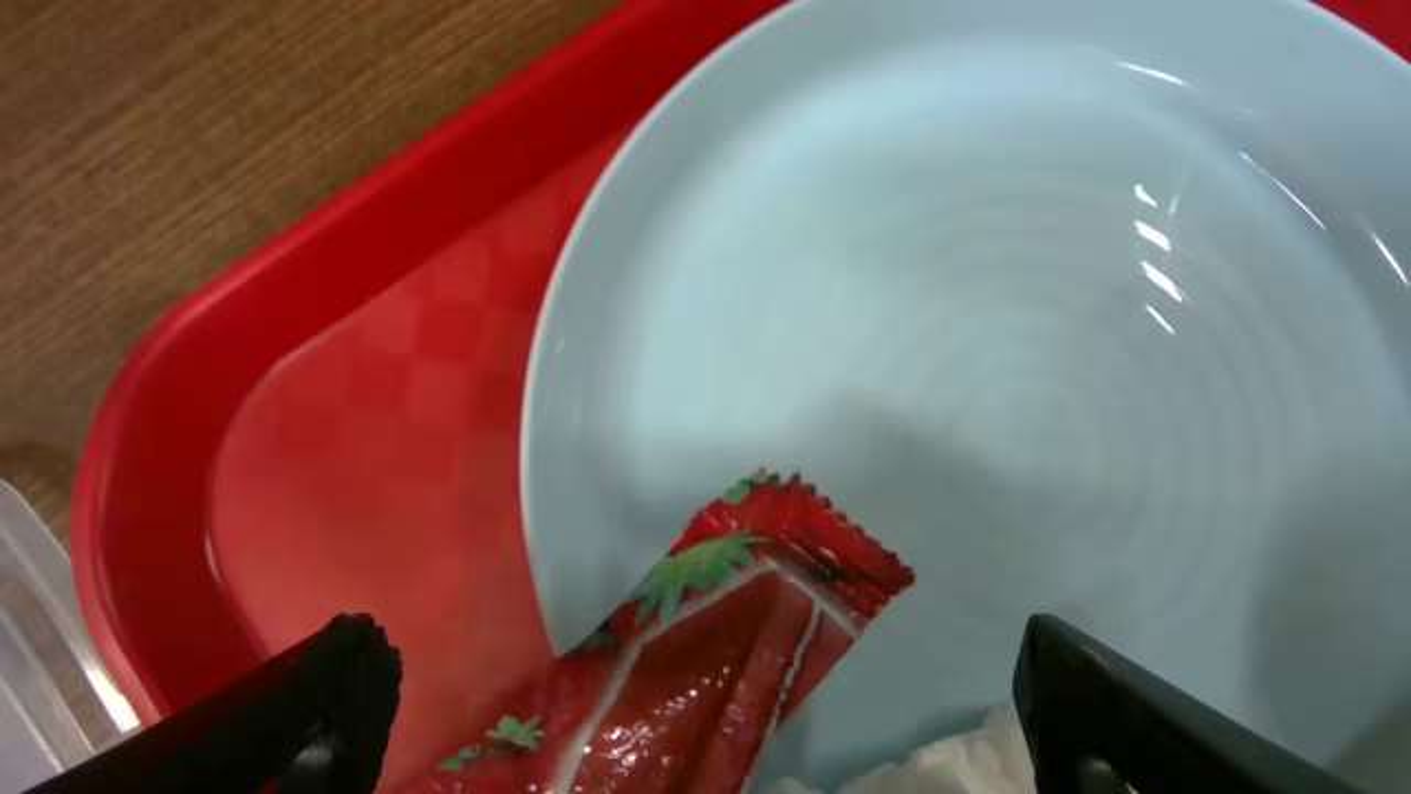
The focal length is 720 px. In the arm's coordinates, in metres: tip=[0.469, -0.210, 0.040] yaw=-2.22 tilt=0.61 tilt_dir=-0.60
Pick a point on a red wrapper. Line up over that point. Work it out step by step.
Red wrapper: pixel (644, 717)
Spot straight below the gripper: (699, 652)
Error right in the picture ≈ -0.007 m
Error up in the picture ≈ -0.009 m
Picture right, in the arm's axes = (cos(yaw), sin(yaw)) = (cos(-2.22), sin(-2.22)) = (-0.605, -0.797)
Picture up, in the arm's axes = (-sin(yaw), cos(yaw)) = (0.797, -0.605)
Move = error right * picture right + error up * picture up = -0.007 * (-0.605, -0.797) + (-0.009) * (0.797, -0.605) = (-0.003, 0.011) m
Target = tip + move = (0.469, -0.210) + (-0.003, 0.011) = (0.466, -0.199) m
Length of the move = sqrt((-0.003)^2 + 0.011^2) = 0.011 m
Already lined up (within 0.02 m)? 0.011 < 0.02, so yes
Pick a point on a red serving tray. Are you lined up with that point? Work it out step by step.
Red serving tray: pixel (296, 492)
Spot straight below the gripper: (699, 652)
Error right in the picture ≈ -0.081 m
Error up in the picture ≈ 0.020 m
Picture right, in the arm's axes = (cos(yaw), sin(yaw)) = (cos(-2.22), sin(-2.22)) = (-0.605, -0.797)
Picture up, in the arm's axes = (-sin(yaw), cos(yaw)) = (0.797, -0.605)
Move = error right * picture right + error up * picture up = -0.081 * (-0.605, -0.797) + 0.020 * (0.797, -0.605) = (0.065, 0.052) m
Target = tip + move = (0.469, -0.210) + (0.065, 0.052) = (0.534, -0.158) m
Length of the move = sqrt(0.065^2 + 0.052^2) = 0.083 m
Lined up (within 0.02 m)? 0.083 >= 0.02, so no
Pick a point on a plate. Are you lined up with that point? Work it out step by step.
Plate: pixel (982, 274)
Spot straight below the gripper: (699, 652)
Error right in the picture ≈ 0.055 m
Error up in the picture ≈ 0.065 m
Picture right, in the arm's axes = (cos(yaw), sin(yaw)) = (cos(-2.22), sin(-2.22)) = (-0.605, -0.797)
Picture up, in the arm's axes = (-sin(yaw), cos(yaw)) = (0.797, -0.605)
Move = error right * picture right + error up * picture up = 0.055 * (-0.605, -0.797) + 0.065 * (0.797, -0.605) = (0.019, -0.083) m
Target = tip + move = (0.469, -0.210) + (0.019, -0.083) = (0.488, -0.293) m
Length of the move = sqrt(0.019^2 + (-0.083)^2) = 0.085 m
Lined up (within 0.02 m)? 0.085 >= 0.02, so no
